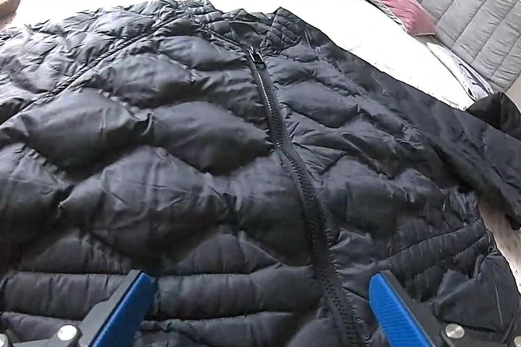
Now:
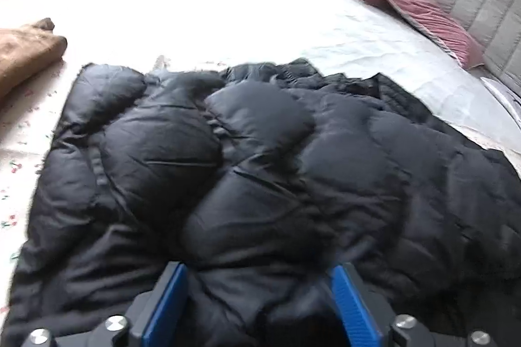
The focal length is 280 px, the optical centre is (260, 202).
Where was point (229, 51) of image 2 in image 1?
out of view
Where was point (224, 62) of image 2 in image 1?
[132, 1]
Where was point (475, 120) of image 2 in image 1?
[398, 63]
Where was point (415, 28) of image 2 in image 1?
out of view
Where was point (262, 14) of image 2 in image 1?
out of view
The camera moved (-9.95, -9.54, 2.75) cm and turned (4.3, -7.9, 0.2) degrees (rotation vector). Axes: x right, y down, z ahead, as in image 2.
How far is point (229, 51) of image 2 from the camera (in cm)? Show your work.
In image 1: out of view, so can't triangulate
Depth by eye ~ 33.5 cm
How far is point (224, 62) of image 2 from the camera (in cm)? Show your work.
In image 1: (132, 1)
Lens distortion: too large to triangulate
Depth by eye ~ 31.0 cm
